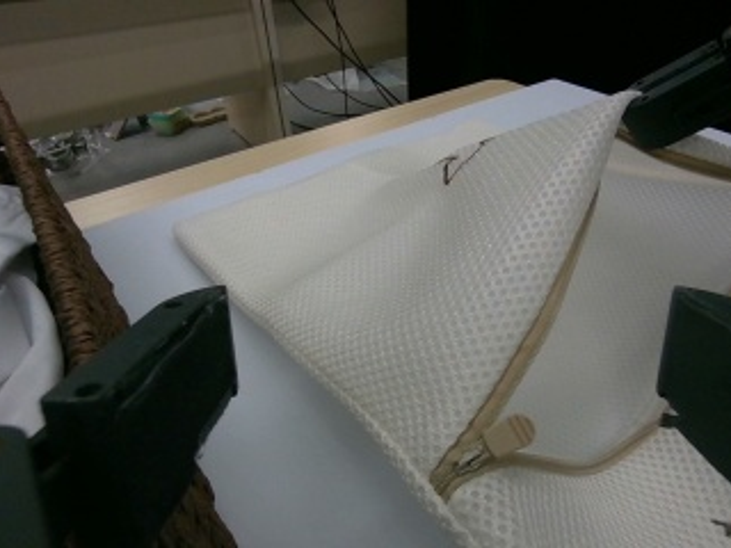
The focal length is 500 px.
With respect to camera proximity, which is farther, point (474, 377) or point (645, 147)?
point (645, 147)

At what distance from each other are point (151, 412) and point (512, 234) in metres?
0.15

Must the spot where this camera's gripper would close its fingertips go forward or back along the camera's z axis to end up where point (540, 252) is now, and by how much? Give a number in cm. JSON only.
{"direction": "forward", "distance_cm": 6.7}

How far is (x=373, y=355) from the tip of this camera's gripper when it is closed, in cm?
9.7

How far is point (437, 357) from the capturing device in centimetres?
17.9

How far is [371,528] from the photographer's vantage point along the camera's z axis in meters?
0.20

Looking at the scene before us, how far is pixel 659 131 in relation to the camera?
191mm

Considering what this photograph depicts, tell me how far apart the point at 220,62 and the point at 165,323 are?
1.76 metres

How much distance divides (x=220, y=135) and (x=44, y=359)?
7.295ft

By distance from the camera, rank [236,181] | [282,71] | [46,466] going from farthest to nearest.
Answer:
[282,71] → [236,181] → [46,466]

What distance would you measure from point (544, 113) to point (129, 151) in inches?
81.70

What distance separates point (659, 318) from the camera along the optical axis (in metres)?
0.26

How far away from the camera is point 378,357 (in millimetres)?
201

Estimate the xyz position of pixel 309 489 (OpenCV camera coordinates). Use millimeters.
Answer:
(-24, 95, 220)

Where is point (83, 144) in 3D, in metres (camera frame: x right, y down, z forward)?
(-1.165, -0.536, 2.158)

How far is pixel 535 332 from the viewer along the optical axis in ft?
0.57

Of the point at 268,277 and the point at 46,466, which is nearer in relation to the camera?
the point at 46,466

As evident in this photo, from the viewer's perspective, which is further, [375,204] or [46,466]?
[375,204]

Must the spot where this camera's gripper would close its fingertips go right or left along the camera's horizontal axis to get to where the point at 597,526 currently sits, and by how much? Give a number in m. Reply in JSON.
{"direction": "right", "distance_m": 0.073}

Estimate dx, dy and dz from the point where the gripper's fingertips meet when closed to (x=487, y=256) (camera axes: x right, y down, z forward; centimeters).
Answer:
(2.8, -1.4, 7.6)

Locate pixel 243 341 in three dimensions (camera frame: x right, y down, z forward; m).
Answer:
(-0.069, 0.039, 0.293)

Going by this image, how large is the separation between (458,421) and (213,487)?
4.86 inches

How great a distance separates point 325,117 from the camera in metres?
2.13

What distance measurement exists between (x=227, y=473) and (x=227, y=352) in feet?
0.53

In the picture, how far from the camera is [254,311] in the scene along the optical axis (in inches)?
11.34

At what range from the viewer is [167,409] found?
0.241 feet

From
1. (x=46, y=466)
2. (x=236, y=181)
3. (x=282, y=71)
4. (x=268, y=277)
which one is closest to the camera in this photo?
(x=46, y=466)
